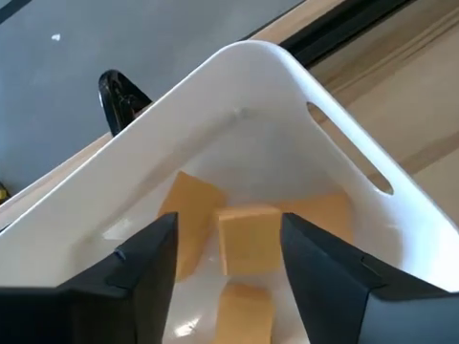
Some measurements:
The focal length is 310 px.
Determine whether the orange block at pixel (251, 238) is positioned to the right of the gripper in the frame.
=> yes
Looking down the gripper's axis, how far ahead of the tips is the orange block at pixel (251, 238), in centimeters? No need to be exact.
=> 6 cm
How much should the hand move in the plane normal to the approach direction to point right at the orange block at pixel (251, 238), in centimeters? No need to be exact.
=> 2 cm to the right and 4 cm down
